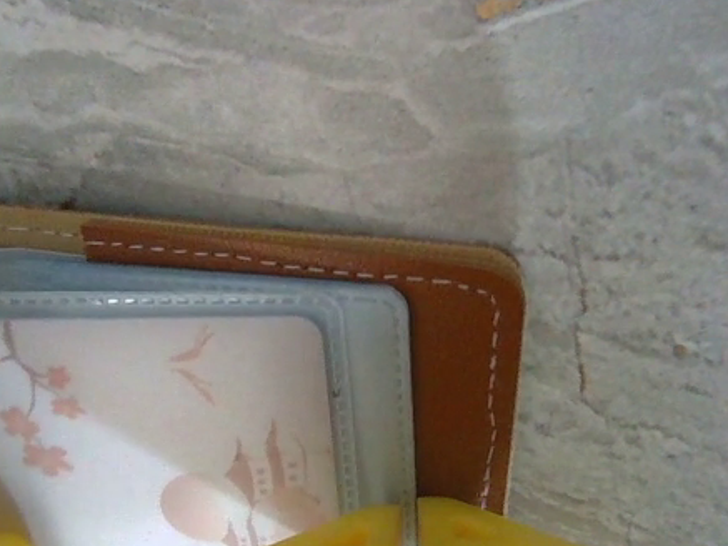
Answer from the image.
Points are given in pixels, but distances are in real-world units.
- How far off is the spot at 430,270 from the spot at 269,257?
- 0.020 metres
- How much further away from here is the spot at 60,445 than the spot at 522,178?
- 0.021 metres
- camera to the spot at 560,523 distance pls
- 0.087 metres
- Find the distance between the spot at 289,410 and the camera.
- 0.083 metres
- So how far away from us is the spot at 430,270 in this picture?
- 0.074 metres
- Please report the distance between the lens and the spot at 269,257.
- 0.079 metres
- Tell me how far into the scene the spot at 315,40 sits, measured from the camera.
- 0.071 metres
